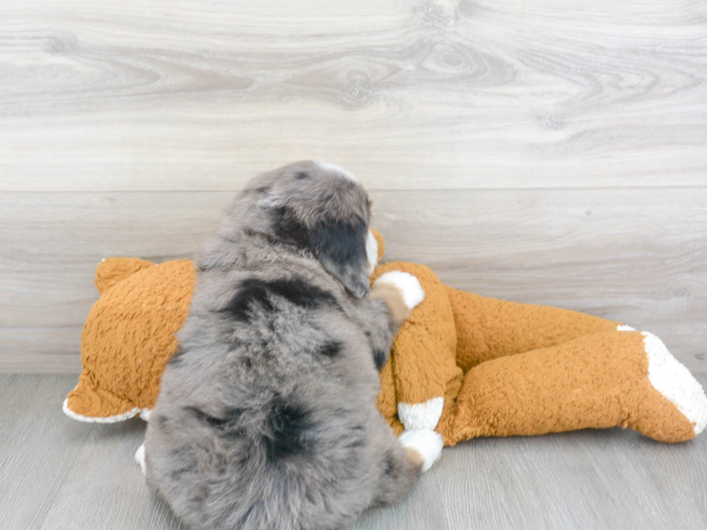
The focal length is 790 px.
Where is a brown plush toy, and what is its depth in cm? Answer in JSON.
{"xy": [421, 367], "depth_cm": 60.0}
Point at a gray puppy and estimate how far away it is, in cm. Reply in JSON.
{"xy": [285, 372], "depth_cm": 50.9}
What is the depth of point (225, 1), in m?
0.628
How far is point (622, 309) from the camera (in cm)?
70.8
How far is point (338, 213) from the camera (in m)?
0.556
